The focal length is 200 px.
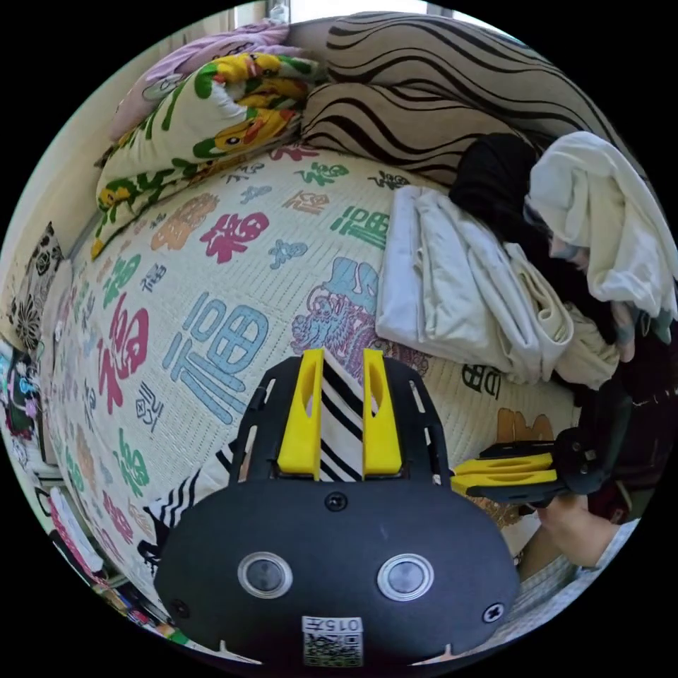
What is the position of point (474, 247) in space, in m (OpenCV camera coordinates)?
(0.149, -0.111, 0.178)

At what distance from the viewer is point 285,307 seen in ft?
0.769

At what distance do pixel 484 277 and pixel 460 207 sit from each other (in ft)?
0.453

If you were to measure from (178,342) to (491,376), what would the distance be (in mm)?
428

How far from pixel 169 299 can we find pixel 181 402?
168 mm

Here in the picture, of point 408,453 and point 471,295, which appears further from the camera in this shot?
point 471,295

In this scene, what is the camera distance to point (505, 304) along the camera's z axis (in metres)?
0.161

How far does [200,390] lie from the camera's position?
0.670 feet

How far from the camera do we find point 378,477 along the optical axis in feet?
0.198

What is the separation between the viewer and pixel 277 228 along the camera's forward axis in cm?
27.6

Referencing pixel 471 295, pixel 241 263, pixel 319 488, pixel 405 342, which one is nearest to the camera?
pixel 319 488

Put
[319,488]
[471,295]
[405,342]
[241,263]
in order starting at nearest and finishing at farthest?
[319,488] < [471,295] < [405,342] < [241,263]

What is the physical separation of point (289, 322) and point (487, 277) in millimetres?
227

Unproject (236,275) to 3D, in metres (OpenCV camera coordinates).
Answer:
(-0.151, -0.101, 0.249)

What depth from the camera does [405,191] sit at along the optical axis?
0.889ft

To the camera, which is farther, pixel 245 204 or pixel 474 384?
pixel 245 204

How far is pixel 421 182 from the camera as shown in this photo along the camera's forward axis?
330 mm

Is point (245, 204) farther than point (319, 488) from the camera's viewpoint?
Yes

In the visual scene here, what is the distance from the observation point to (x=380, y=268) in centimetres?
25.5

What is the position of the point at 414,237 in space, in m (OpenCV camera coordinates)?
(0.100, -0.149, 0.239)

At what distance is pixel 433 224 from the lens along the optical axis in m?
0.210

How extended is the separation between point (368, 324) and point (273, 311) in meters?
0.116

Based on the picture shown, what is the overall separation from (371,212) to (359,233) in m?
0.064
